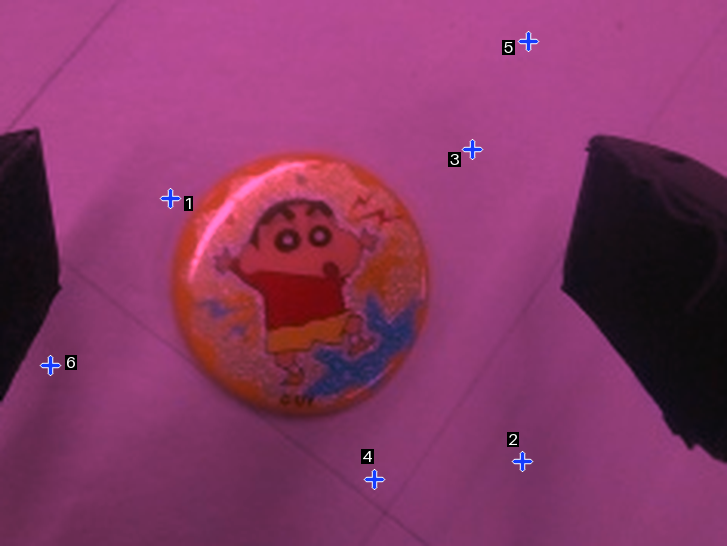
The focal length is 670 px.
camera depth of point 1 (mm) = 114
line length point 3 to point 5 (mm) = 24
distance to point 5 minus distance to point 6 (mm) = 22
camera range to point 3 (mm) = 126
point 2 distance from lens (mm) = 124
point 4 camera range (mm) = 118
